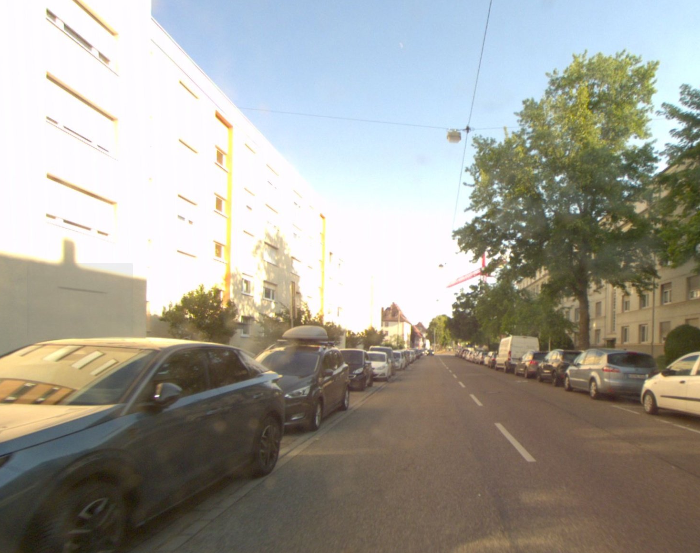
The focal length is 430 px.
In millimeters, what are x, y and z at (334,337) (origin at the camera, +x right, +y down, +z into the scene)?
(-1041, 5436, 38733)

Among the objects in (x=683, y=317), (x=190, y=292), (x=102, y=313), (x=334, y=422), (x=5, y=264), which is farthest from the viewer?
(x=683, y=317)

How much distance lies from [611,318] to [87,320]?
43.4 m

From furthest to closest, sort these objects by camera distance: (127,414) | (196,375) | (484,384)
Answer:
(484,384), (196,375), (127,414)

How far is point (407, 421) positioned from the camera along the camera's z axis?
31.2 feet

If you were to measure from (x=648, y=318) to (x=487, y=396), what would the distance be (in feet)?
93.5

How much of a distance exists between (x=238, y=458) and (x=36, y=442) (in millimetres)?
2016

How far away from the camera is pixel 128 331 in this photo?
16.6 metres

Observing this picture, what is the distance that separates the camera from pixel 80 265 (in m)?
15.1

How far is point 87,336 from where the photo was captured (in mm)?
15067

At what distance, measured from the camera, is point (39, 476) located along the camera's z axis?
2.67m

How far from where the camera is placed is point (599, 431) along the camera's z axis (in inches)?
291

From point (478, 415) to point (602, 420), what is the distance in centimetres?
281

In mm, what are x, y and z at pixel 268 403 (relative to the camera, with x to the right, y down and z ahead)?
(-972, 1588, 5476)

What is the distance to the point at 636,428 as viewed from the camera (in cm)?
752

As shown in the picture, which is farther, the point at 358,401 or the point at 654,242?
the point at 654,242

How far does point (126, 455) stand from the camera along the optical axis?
3232 millimetres

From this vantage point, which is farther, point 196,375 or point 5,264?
point 5,264

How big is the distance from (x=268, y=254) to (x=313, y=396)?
26.5 m

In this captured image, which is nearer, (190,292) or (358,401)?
(358,401)

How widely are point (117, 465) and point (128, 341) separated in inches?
583

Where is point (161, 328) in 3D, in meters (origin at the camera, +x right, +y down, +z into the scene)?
(-8.51, 2.60, 22.19)

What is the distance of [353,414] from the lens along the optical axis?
11.3 metres
